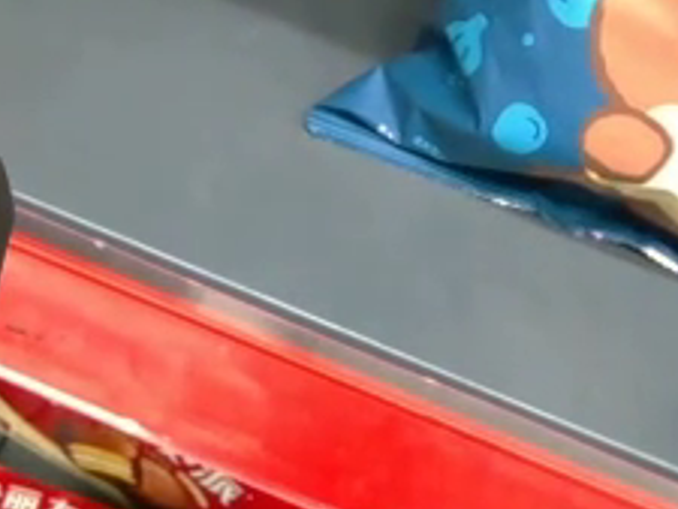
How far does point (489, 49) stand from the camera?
29.2 cm

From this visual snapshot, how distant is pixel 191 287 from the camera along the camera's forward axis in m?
0.262

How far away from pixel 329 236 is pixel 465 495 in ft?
0.270

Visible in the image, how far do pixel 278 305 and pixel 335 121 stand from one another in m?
0.081

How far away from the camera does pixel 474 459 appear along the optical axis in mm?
259

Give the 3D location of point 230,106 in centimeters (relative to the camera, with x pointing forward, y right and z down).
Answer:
(31.7, -3.5, -4.7)

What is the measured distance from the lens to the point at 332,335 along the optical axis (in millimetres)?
265

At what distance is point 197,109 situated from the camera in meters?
0.311

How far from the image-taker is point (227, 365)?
25.9 cm

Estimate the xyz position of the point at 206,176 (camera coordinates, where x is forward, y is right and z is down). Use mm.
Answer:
(292, -39, -23)

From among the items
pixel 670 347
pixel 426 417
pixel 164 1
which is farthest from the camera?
pixel 164 1

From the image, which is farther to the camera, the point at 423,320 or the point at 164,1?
the point at 164,1

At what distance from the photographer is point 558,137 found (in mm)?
292

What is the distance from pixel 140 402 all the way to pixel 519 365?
104 mm

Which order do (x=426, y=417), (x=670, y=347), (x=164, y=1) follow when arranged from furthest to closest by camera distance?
(x=164, y=1) > (x=670, y=347) > (x=426, y=417)

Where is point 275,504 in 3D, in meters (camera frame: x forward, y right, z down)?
(0.592, -0.038, 0.148)

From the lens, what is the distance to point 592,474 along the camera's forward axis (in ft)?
0.849

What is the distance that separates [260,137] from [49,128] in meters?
0.065

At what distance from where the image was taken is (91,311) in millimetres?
258

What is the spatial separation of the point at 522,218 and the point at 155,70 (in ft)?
0.420

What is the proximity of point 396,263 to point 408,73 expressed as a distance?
0.219 feet

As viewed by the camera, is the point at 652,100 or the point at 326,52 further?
the point at 326,52
